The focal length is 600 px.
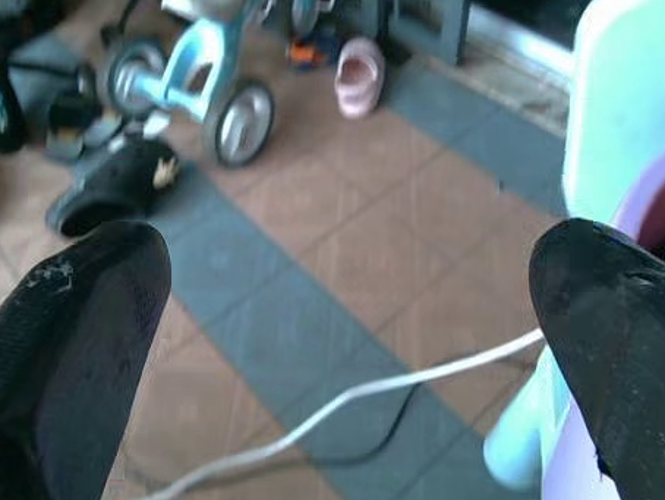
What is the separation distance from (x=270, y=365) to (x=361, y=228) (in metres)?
0.284

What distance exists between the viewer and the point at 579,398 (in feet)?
0.293

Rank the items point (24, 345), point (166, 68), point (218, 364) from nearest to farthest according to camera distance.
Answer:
1. point (24, 345)
2. point (218, 364)
3. point (166, 68)

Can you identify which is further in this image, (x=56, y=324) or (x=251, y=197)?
(x=251, y=197)

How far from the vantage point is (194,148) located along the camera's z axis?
116.0 cm

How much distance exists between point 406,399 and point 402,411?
18 mm

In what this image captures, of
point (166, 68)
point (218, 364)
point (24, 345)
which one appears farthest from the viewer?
point (166, 68)

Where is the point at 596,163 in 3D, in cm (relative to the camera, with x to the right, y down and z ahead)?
(17.7, -5.8, 39.7)

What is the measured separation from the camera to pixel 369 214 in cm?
104.5

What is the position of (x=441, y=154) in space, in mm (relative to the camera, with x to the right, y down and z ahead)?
(203, -178, 1103)

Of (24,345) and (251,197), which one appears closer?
(24,345)

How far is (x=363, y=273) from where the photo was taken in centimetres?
98.4

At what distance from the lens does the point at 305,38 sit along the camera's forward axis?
1.256 metres

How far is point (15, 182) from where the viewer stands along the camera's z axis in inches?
45.97

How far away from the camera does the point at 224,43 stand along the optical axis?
3.489 feet

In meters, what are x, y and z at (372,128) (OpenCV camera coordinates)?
(0.078, -0.239, 1.155)

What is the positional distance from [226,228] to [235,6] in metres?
0.406

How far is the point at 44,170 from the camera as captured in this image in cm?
117.9

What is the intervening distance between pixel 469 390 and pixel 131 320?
84.3 centimetres

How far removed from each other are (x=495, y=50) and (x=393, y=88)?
0.235 m

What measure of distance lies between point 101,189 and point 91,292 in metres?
1.022

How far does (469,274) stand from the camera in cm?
96.7

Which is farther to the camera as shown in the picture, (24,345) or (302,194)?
(302,194)
